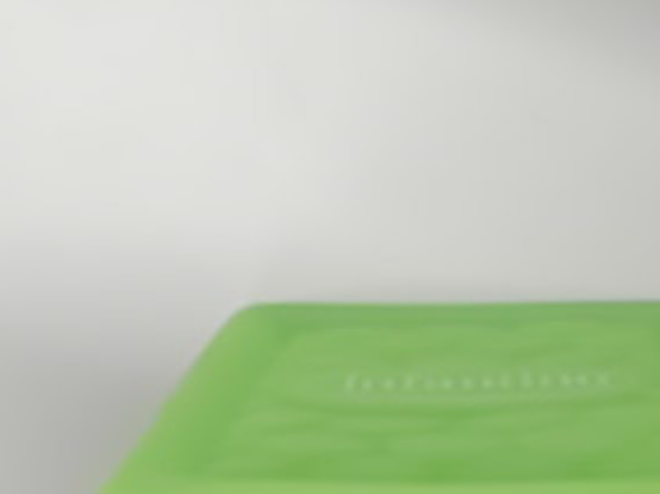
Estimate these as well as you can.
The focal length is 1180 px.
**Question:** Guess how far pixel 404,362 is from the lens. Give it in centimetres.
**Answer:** About 11.8 centimetres

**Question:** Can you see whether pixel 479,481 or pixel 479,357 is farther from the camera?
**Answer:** Pixel 479,357

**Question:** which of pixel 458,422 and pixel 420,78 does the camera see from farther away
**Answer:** Pixel 420,78

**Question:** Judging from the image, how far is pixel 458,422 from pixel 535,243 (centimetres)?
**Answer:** About 3.6 centimetres

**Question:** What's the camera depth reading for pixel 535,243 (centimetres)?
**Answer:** About 13.3 centimetres

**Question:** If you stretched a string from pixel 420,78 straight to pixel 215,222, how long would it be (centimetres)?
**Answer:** About 2.8 centimetres

